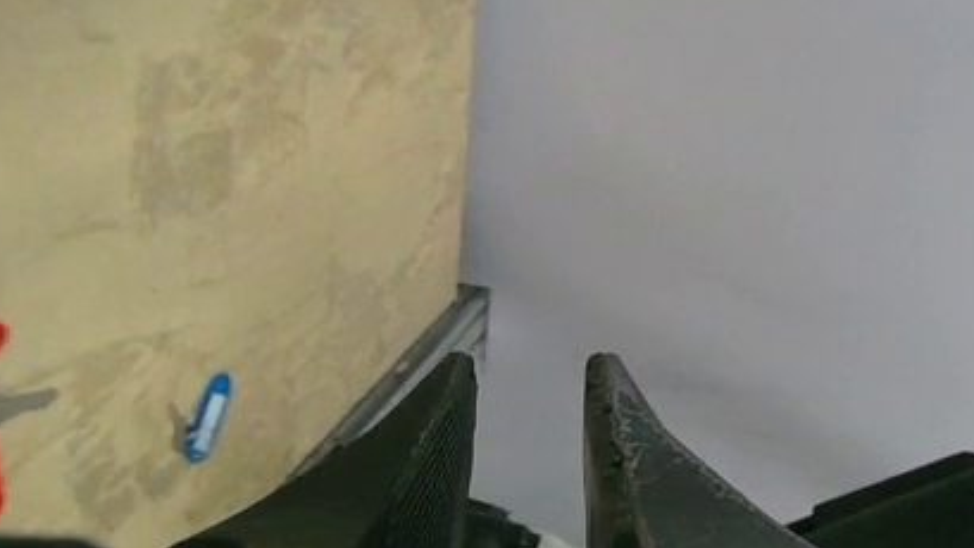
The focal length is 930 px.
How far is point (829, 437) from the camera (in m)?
0.857
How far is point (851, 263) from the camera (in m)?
0.793
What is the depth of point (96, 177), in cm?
38.4
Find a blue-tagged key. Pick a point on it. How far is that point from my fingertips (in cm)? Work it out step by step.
Where the fingertips would meet: pixel (532, 374), depth ≈ 14.8 cm
Blue-tagged key: pixel (208, 422), depth ≈ 49.7 cm
Forward = object depth − fingertip depth = 49.7 − 14.8 = 34.9 cm
Right of the fingertips ≈ -19.4 cm
Down from the fingertips ≈ 8.6 cm
Distance = √(forward² + right² + down²) = √(34.9² + (-19.4)² + 8.6²) = 40.8 cm
